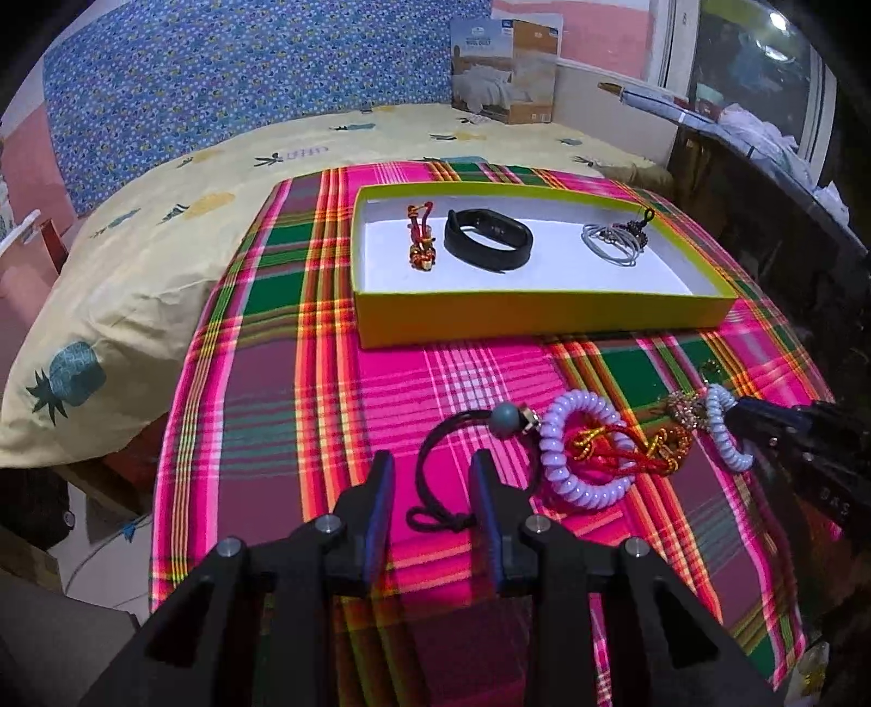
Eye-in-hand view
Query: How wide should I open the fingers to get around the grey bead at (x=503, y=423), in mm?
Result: approximately 14 millimetres
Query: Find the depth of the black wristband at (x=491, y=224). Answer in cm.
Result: approximately 23.0 centimetres
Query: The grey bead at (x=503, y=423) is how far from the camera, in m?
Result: approximately 0.133 metres
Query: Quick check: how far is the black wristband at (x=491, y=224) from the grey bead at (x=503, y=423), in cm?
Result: approximately 16.4 centimetres
